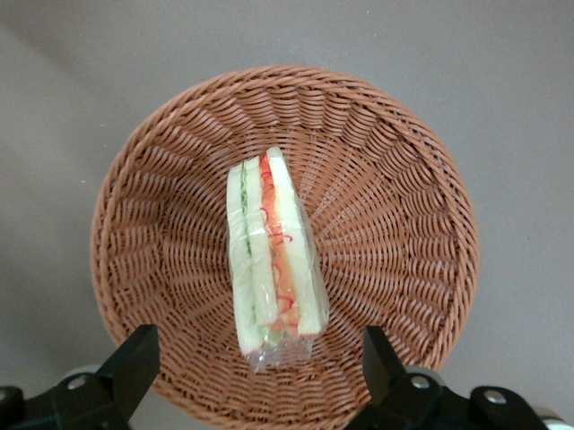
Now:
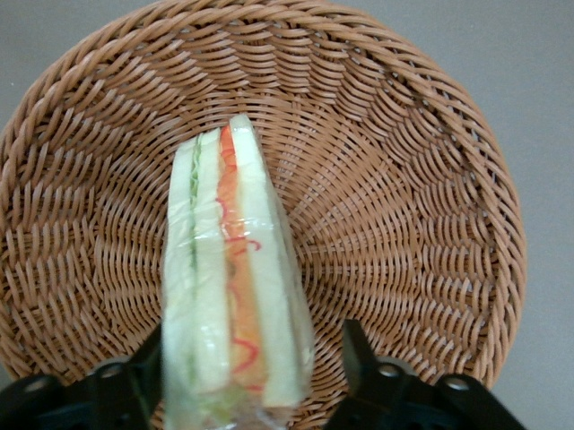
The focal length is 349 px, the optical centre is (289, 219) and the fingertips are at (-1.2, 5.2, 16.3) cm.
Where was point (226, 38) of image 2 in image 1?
[265, 96]
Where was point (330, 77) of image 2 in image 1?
[338, 119]
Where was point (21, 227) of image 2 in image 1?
[119, 231]
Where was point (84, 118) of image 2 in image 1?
[164, 152]
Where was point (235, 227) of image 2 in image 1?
[275, 226]
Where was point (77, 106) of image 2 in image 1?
[161, 144]
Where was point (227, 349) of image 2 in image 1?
[275, 300]
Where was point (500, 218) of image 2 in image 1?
[458, 216]
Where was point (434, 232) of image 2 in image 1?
[416, 228]
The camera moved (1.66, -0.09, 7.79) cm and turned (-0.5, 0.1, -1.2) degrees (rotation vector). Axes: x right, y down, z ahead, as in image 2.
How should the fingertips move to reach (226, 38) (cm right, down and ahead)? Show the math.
Same point in image 1: (265, 96)
Lens distortion: small
Corrected for the turn = (265, 96) rotated by (0.5, -0.1, 1.2) degrees = (267, 92)
Parallax in y = 92 - 38 = 54 px
Pixels from centre = 92 - 219 = -127 px
Depth = (focal length * move down - pixels from centre * move ahead) / parallax = (349 * (-0.09) - (-127) * 7.79) / 54 = (-31.41 - (-989.33)) / 54 = 957.92 / 54 = 17.7 cm
Right of the camera = (x - centre x) * depth / focal length = (226 - 289) * 17.7 / 349 = -3.2 cm
Down from the camera = (y - centre y) * depth / focal length = (38 - 219) * 17.7 / 349 = -9.2 cm
Offset = (right, down, depth) - fingertips = (-3.2, -9.2, 17.7) - (-1.2, 5.2, 16.3) = (-2.0, -14.4, 1.4) cm
Between the fingers? no
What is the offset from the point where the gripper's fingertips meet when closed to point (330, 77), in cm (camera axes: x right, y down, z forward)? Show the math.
Same point in image 1: (338, 119)
Lens distortion: small
Corrected for the turn = (338, 119) rotated by (0.5, -0.1, 1.2) degrees = (340, 117)
Parallax in y = 117 - 77 = 40 px
Pixels from centre = 117 - 219 = -102 px
Depth = (focal length * move down - pixels from centre * move ahead) / parallax = (349 * (-0.09) - (-102) * 7.79) / 40 = (-31.41 - (-794.58)) / 40 = 763.17 / 40 = 19.1 cm
Right of the camera = (x - centre x) * depth / focal length = (330 - 289) * 19.1 / 349 = 2.2 cm
Down from the camera = (y - centre y) * depth / focal length = (77 - 219) * 19.1 / 349 = -7.8 cm
Offset = (right, down, depth) - fingertips = (2.2, -7.8, 19.1) - (-1.2, 5.2, 16.3) = (3.4, -13.0, 2.8) cm
Between the fingers? no
